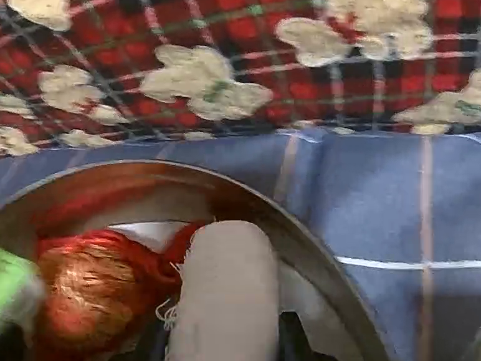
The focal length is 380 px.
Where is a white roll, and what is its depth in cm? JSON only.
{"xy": [225, 325], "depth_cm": 10.6}
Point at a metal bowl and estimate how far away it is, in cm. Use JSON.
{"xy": [328, 269], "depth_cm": 12.3}
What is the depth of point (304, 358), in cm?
9.2
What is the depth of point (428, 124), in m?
0.208
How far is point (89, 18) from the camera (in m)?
0.184
